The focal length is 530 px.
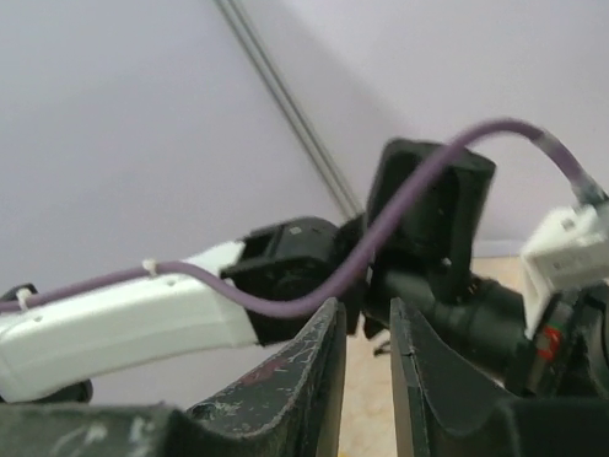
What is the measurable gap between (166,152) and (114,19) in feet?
0.75

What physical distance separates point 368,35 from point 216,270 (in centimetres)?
65.3

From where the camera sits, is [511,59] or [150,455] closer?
[150,455]

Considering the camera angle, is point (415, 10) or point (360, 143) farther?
point (360, 143)

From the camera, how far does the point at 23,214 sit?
825 millimetres

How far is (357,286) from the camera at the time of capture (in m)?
0.32

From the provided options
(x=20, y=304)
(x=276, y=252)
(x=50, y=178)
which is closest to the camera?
(x=276, y=252)

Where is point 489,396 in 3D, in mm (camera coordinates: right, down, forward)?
(27, 25, 75)

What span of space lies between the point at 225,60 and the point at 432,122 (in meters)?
0.41

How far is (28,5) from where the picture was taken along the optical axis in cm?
85.4

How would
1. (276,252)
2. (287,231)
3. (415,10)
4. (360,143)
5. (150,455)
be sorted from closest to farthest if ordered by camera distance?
(150,455) < (276,252) < (287,231) < (415,10) < (360,143)

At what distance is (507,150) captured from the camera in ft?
2.67

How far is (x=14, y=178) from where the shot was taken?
2.701ft

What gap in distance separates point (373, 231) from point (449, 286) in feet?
0.20

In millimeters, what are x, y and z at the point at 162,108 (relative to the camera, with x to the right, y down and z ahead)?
(-238, -205, 955)

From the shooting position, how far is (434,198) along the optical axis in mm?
302

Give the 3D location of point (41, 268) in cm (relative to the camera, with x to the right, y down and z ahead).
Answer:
(-37.8, 5.8, 83.2)

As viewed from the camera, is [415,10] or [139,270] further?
[415,10]

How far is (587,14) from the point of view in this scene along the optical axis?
614 mm

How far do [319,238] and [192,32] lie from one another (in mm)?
776

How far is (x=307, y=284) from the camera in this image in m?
0.32

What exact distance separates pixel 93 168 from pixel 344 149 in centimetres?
45.7

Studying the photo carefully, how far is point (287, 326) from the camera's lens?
330mm
